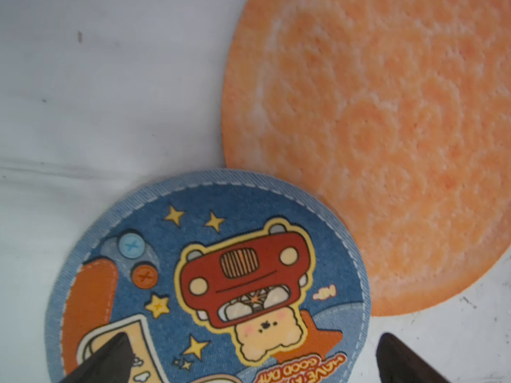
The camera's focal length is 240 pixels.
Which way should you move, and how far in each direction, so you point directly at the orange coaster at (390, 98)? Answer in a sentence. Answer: The end effector points straight at the orange coaster after shifting 7.0 centimetres to the right and 7.9 centimetres up.
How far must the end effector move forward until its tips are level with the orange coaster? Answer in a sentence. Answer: In the pointing direction, the distance still to close between the jaws and the orange coaster is 8.0 centimetres.
